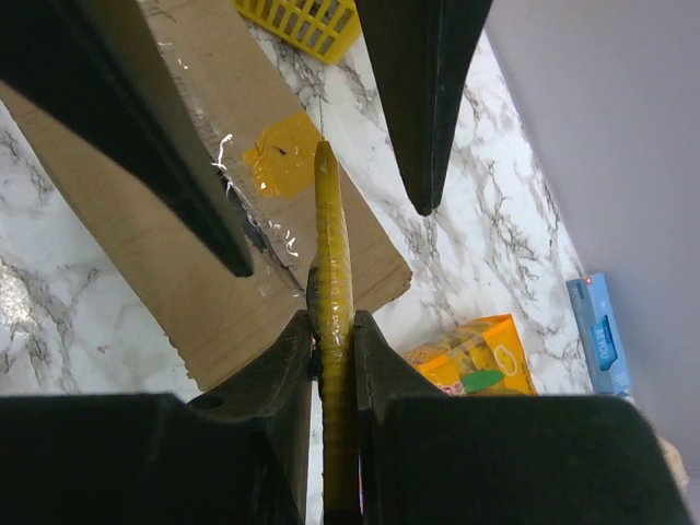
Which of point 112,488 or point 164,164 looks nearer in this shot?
point 112,488

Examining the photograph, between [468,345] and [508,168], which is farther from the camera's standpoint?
[508,168]

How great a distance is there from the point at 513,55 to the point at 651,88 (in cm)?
20.0

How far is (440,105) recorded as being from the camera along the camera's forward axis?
8.7 centimetres

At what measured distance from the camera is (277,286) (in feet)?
0.895

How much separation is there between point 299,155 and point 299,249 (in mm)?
66

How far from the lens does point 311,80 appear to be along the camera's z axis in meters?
0.510

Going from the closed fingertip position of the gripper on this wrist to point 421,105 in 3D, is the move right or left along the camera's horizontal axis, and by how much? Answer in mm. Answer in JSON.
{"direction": "right", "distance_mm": 20}

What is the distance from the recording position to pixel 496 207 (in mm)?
584

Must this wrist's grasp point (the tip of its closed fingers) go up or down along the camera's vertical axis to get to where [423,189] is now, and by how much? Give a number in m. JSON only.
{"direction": "up", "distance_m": 0.038}

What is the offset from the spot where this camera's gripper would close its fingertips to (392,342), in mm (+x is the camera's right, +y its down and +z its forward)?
(51, 70, 346)

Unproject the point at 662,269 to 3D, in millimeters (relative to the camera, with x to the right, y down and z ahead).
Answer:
(386, 6, 530)

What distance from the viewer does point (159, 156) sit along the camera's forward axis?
0.241ft

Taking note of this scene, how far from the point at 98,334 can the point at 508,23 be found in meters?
0.642

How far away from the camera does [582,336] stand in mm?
600

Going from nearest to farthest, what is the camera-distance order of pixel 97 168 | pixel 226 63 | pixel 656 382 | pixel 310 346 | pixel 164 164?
pixel 164 164, pixel 310 346, pixel 97 168, pixel 226 63, pixel 656 382

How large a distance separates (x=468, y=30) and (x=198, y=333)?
223 millimetres

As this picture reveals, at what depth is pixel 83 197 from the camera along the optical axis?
241mm

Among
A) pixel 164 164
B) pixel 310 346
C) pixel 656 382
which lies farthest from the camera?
pixel 656 382

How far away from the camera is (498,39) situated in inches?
24.60

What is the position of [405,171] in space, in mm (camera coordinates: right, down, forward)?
(14, -24, 111)

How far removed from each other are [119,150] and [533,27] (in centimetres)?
64.6

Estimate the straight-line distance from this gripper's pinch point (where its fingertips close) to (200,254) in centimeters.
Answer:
14.2

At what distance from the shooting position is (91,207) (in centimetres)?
24.2

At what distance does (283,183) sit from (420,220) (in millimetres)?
280

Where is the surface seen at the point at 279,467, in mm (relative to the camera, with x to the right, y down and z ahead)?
(-12, 32, 68)
